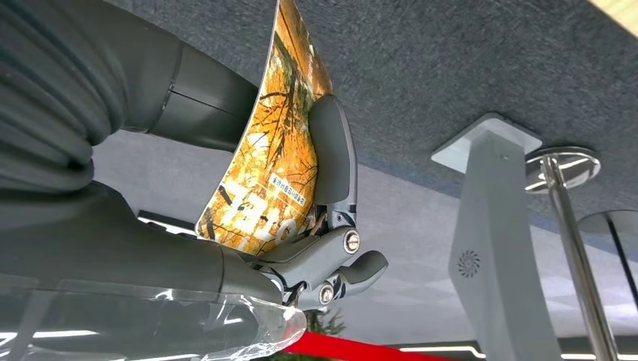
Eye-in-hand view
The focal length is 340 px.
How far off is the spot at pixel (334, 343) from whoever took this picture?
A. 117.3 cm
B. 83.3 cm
B. 83.3 cm
